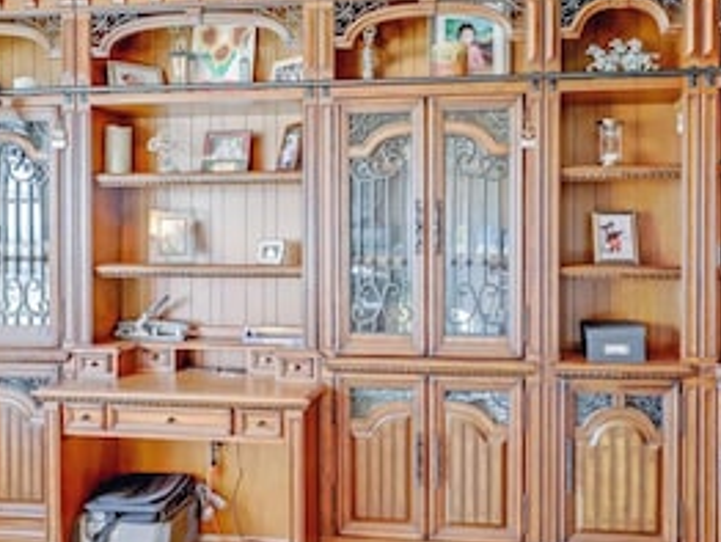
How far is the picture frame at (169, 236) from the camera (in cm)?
355.3
